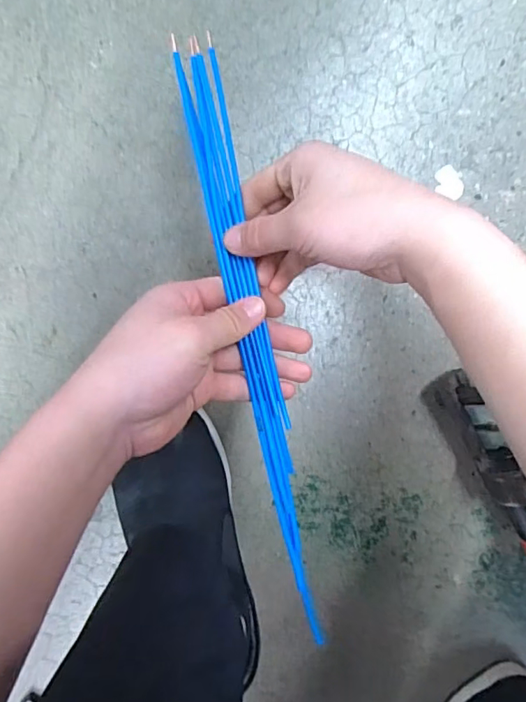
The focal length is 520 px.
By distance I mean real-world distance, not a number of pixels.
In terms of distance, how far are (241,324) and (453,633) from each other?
43.7cm

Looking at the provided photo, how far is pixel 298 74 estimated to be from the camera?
1.512 feet

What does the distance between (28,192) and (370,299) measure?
0.326 m

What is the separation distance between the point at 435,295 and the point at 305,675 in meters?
0.453

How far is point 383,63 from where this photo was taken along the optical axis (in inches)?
18.20

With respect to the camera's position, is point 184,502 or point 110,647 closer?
point 110,647

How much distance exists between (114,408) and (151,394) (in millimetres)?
21

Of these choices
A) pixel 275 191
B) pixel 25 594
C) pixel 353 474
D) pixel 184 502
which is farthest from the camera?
pixel 353 474

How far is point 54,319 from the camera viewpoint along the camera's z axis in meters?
0.475

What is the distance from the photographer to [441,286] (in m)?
0.280

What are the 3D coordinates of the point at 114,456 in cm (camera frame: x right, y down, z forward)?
(-8.4, 5.9, 29.1)

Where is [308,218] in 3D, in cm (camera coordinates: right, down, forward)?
(2.6, -7.5, 29.2)

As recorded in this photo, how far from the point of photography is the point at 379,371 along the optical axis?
19.68 inches

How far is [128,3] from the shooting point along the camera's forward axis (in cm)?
44.6

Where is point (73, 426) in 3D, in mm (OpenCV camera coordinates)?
(-100, 40, 272)

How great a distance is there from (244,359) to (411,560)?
1.054ft

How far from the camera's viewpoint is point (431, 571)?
21.04 inches

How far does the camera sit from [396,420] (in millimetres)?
507

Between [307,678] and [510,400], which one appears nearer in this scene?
[510,400]

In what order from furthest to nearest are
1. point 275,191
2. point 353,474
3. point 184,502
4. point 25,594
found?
point 353,474, point 184,502, point 275,191, point 25,594

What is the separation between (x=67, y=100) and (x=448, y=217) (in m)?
0.359

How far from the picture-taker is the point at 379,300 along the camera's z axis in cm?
49.0

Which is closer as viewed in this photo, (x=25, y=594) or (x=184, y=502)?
(x=25, y=594)
